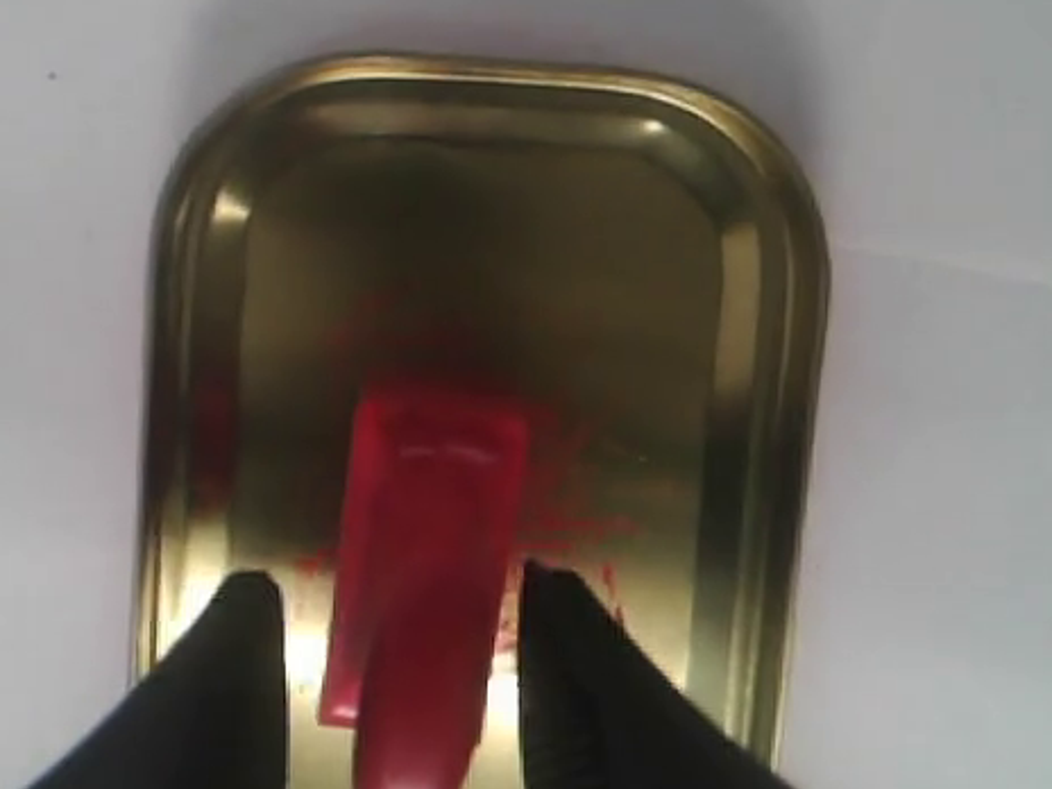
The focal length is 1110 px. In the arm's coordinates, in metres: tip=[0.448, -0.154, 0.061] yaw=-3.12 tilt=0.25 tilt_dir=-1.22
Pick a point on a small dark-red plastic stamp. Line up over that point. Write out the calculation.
Small dark-red plastic stamp: pixel (427, 540)
Where the gripper would land: (401, 650)
Offset right in the image ~ 0.002 m
Offset up in the image ~ 0.010 m
Image right, in the arm's axes = (cos(yaw), sin(yaw)) = (cos(-3.12), sin(-3.12)) = (-1.000, -0.022)
Image up, in the arm's axes = (-sin(yaw), cos(yaw)) = (0.022, -1.000)
Move = offset right * image right + offset up * image up = 0.002 * (-1.000, -0.022) + 0.010 * (0.022, -1.000) = (-0.002, -0.010) m
Target = tip + move = (0.448, -0.154) + (-0.002, -0.010) = (0.446, -0.164) m
Distance to move = sqrt((-0.002)**2 + (-0.010)**2) = 0.010 m
Lined up to begin with (within 0.02 m)? 0.010 < 0.02, so yes
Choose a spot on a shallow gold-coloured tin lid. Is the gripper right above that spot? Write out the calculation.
Shallow gold-coloured tin lid: pixel (785, 311)
Where the gripper would land: (401, 650)
Offset right in the image ~ 0.050 m
Offset up in the image ~ 0.034 m
Image right, in the arm's axes = (cos(yaw), sin(yaw)) = (cos(-3.12), sin(-3.12)) = (-1.000, -0.022)
Image up, in the arm's axes = (-sin(yaw), cos(yaw)) = (0.022, -1.000)
Move = offset right * image right + offset up * image up = 0.050 * (-1.000, -0.022) + 0.034 * (0.022, -1.000) = (-0.049, -0.035) m
Target = tip + move = (0.448, -0.154) + (-0.049, -0.035) = (0.399, -0.189) m
Distance to move = sqrt((-0.049)**2 + (-0.035)**2) = 0.060 m
Lined up (within 0.02 m)? 0.060 >= 0.02, so no
